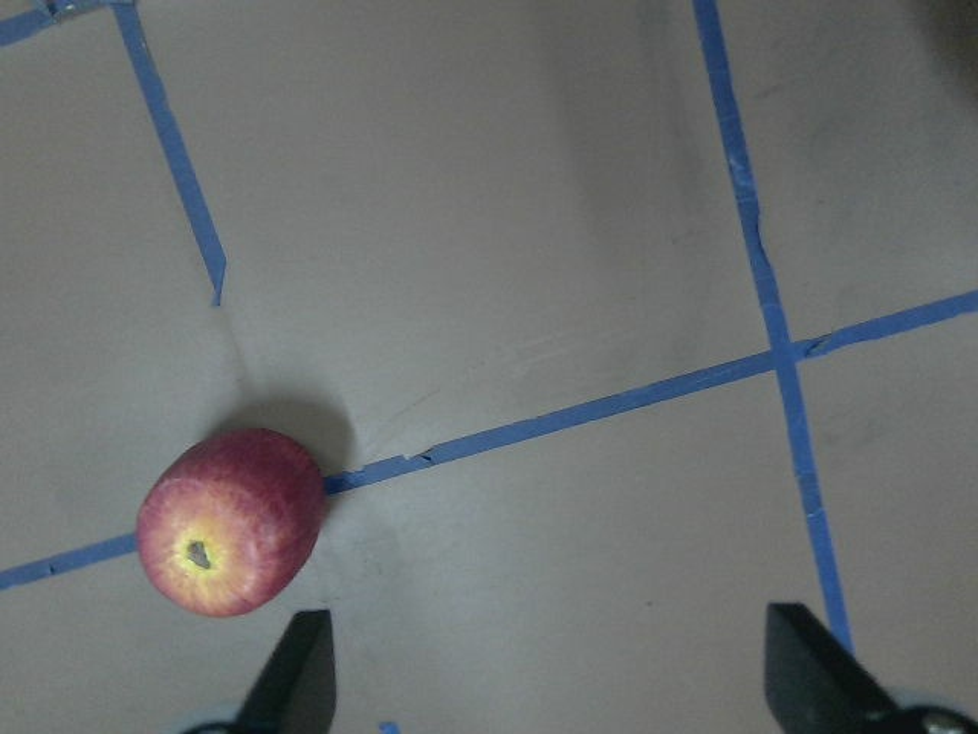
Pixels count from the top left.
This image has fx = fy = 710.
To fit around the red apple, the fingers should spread 6.8 cm.
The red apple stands 6.6 cm high.
